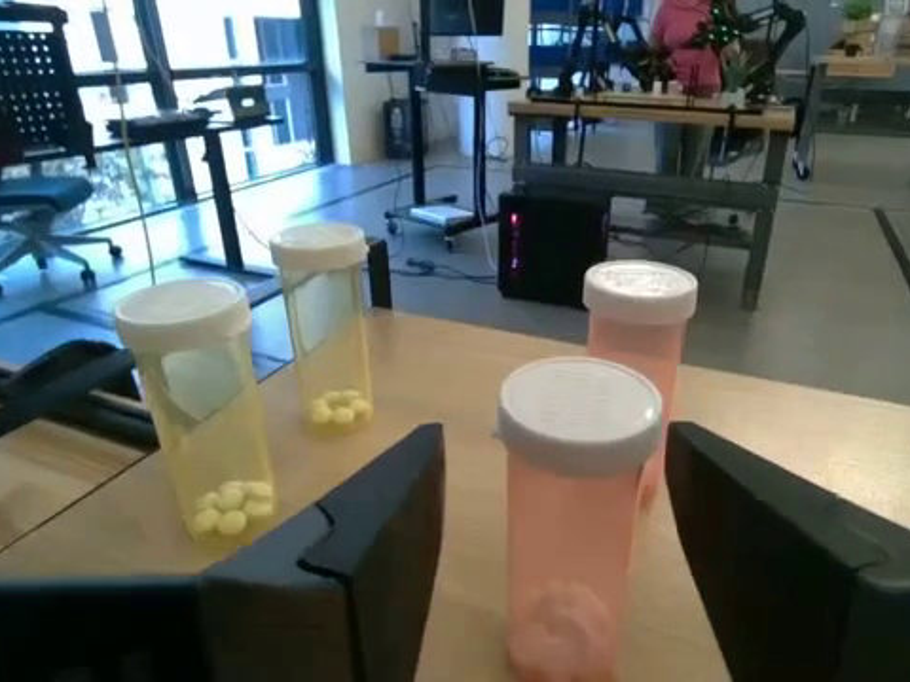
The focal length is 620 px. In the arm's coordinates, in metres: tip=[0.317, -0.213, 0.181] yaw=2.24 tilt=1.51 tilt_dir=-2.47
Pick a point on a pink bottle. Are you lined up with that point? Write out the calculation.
Pink bottle: at (579, 512)
Going straight down, the gripper lands at: (567, 445)
Error right in the image: about 0.001 m
Error up in the image: about -0.015 m
Image right, in the arm's axes = (cos(yaw), sin(yaw)) = (cos(2.24), sin(2.24)) = (-0.620, 0.784)
Image up, in the arm's axes = (-sin(yaw), cos(yaw)) = (-0.784, -0.620)
Move = error right * image right + error up * image up = 0.001 * (-0.620, 0.784) + (-0.015) * (-0.784, -0.620) = (0.011, 0.010) m
Goal = tip + move = (0.317, -0.213) + (0.011, 0.010) = (0.328, -0.203) m
Distance to move = sqrt(0.011^2 + 0.010^2) = 0.015 m
Lined up (within 0.02 m)? 0.015 < 0.02, so yes
